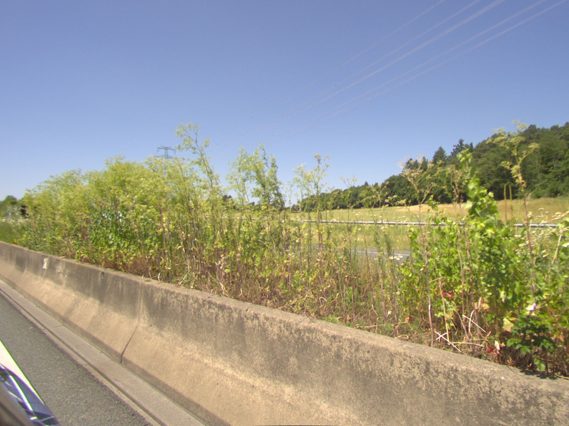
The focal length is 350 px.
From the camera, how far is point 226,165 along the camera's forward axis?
13.9 ft

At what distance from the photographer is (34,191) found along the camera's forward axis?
868 cm

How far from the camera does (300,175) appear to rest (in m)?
3.64

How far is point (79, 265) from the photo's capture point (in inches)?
214

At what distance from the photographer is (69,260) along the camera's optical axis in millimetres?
6232

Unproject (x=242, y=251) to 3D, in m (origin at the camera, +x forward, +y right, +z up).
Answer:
(4.08, -0.48, -0.43)

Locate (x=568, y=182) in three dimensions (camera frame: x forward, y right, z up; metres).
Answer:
(75.69, 62.61, 6.52)

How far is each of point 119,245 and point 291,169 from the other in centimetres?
273

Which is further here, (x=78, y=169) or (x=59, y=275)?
(x=78, y=169)

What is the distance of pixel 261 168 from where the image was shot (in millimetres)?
4170

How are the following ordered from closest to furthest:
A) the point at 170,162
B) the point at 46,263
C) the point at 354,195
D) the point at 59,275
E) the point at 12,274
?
the point at 354,195 → the point at 170,162 → the point at 59,275 → the point at 46,263 → the point at 12,274

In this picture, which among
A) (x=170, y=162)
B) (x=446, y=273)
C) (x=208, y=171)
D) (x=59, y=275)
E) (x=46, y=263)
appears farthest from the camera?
(x=446, y=273)

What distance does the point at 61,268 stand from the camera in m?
6.05

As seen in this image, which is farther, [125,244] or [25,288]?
[25,288]

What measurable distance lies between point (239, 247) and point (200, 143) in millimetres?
1286

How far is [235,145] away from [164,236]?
1.38 metres

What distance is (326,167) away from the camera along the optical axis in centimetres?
284

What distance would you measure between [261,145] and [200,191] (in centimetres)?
95

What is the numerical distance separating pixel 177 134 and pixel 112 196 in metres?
2.41

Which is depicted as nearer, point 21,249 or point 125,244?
point 125,244

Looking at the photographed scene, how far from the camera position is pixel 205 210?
391cm

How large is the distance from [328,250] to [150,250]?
2239 mm

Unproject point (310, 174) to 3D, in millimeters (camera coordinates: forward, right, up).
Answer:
(3142, 232, 334)
